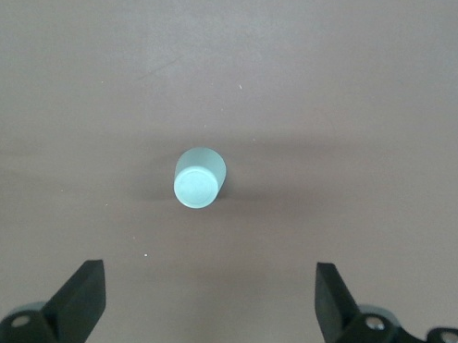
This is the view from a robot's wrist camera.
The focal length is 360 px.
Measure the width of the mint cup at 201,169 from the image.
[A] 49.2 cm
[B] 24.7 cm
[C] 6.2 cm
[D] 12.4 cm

[C]

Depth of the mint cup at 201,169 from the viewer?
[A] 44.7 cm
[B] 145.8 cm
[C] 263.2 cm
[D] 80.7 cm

[A]

